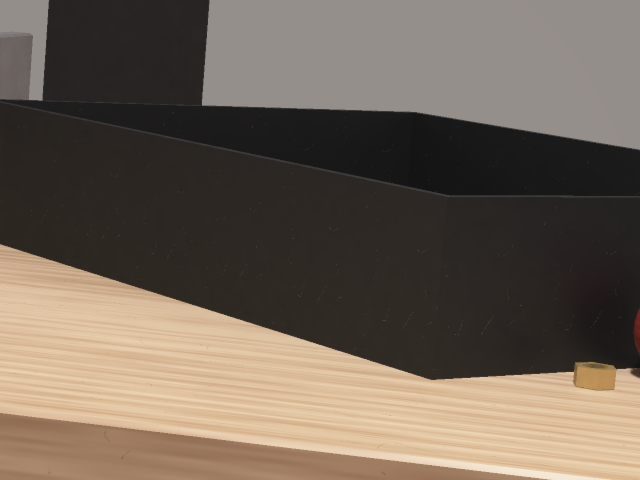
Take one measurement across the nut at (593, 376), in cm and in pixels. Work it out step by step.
Physical size ~ 1.7 cm
Opposite edges: (574, 376), (615, 376)
Apparent size = 615 - 574 = 41 px
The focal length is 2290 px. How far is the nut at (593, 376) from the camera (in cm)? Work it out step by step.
Depth = focal length * physical size / apparent size = 2290 * 1.7 / 41 = 95.0 cm
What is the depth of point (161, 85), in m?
4.250
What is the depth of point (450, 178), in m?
1.383
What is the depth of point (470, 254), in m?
0.934
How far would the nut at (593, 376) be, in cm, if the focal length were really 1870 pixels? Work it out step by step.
Depth = focal length * physical size / apparent size = 1870 * 1.7 / 41 = 77.5 cm
